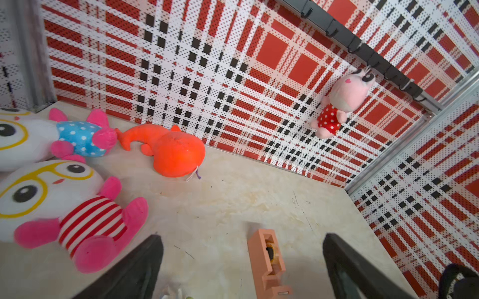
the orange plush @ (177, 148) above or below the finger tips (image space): above
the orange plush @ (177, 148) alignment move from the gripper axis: 15.2 cm left / 9.2 cm down
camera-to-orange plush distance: 39.4 cm
